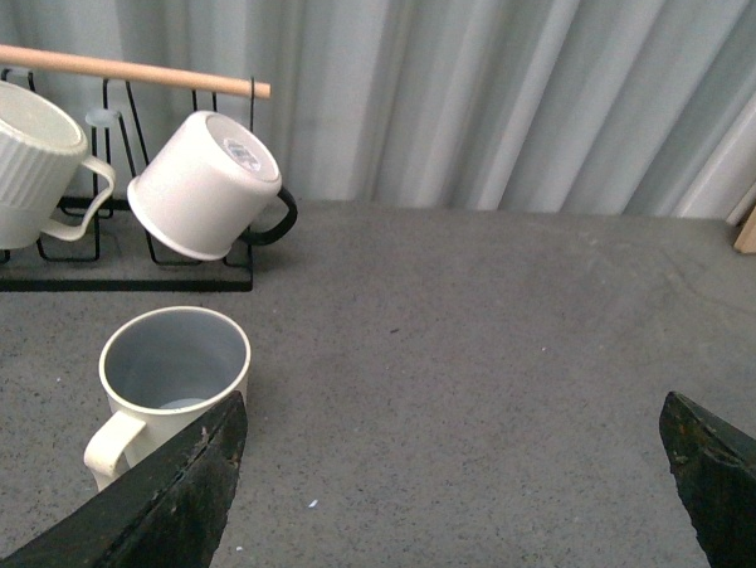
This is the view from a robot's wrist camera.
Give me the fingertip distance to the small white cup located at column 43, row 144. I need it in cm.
36.9
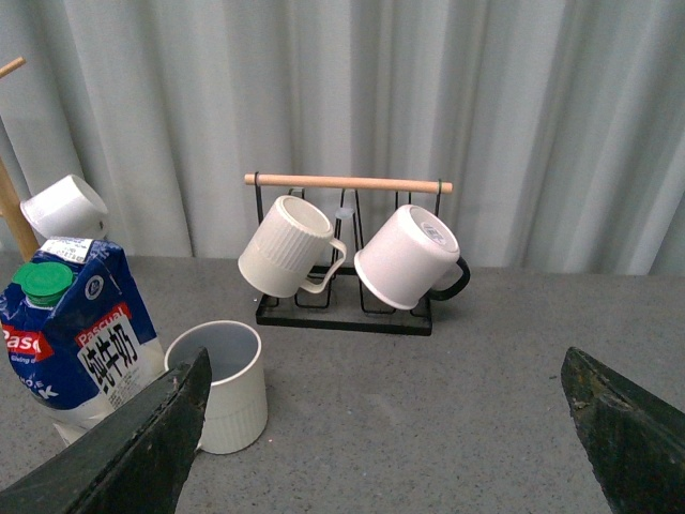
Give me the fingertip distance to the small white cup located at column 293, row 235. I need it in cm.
37.1
